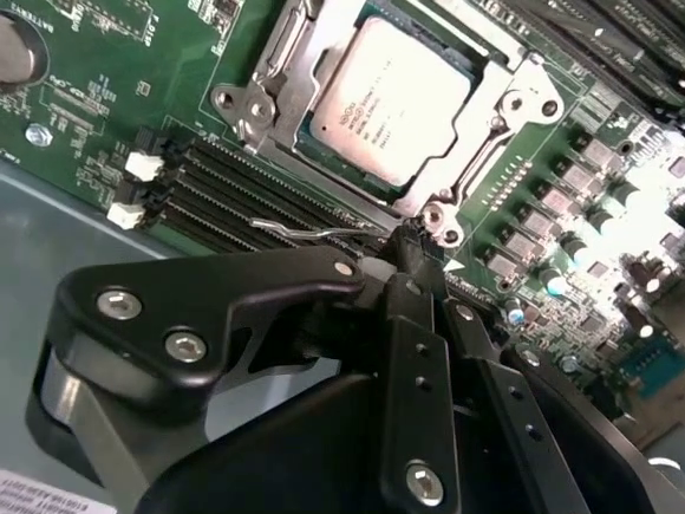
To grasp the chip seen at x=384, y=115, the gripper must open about 4 cm.
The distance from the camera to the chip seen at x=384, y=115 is 15 cm.
